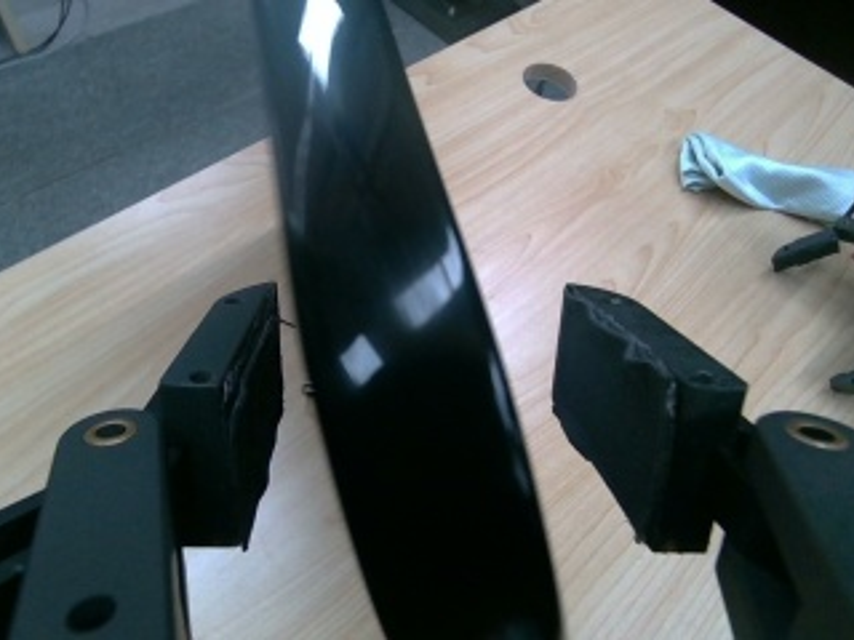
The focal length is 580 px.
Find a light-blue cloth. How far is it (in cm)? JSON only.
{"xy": [812, 193], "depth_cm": 44.0}
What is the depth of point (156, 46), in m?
1.44
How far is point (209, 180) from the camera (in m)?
0.41
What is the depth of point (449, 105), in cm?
47.9
